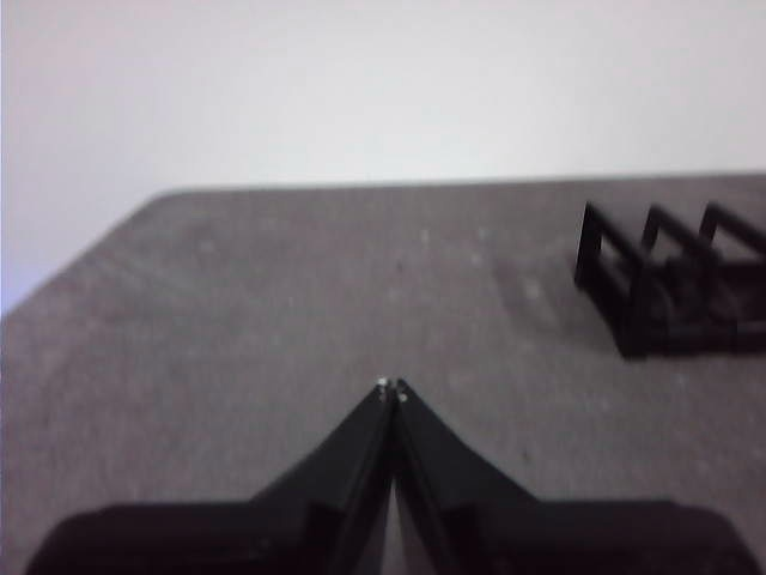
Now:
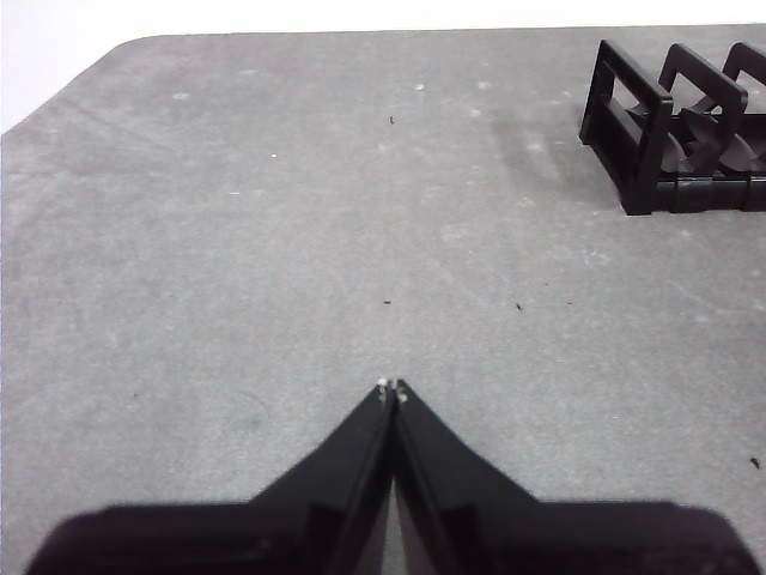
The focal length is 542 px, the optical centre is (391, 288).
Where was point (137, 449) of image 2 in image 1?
out of view
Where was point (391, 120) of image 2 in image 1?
[400, 266]
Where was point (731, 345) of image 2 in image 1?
[734, 495]
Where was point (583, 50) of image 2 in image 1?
[574, 202]
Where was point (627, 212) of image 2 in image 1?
[624, 357]
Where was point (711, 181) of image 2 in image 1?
[700, 328]
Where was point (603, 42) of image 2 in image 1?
[589, 204]
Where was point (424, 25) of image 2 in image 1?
[428, 179]
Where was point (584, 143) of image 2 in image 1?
[579, 289]
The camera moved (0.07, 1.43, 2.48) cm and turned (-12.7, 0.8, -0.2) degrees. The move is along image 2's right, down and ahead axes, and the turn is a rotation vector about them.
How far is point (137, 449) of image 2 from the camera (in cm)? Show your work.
In image 1: out of view, so can't triangulate
Depth ≈ 23.7 cm
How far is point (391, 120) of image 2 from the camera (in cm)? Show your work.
In image 1: (400, 266)
Lens distortion: small
Without the rotation = (400, 266) rotated by (12.7, -0.8, 0.2) degrees = (393, 143)
Parallax in y = 143 − 120 = 23 px
Pixels from centre = 143 − 288 = -145 px
Depth = (focal length × move down − pixels from centre × move ahead) / parallax = (542 × 1.43 − (-145) × 2.48) / 23 = (775.06 − (-359.6)) / 23 = 1134.66 / 23 = 49.3 cm
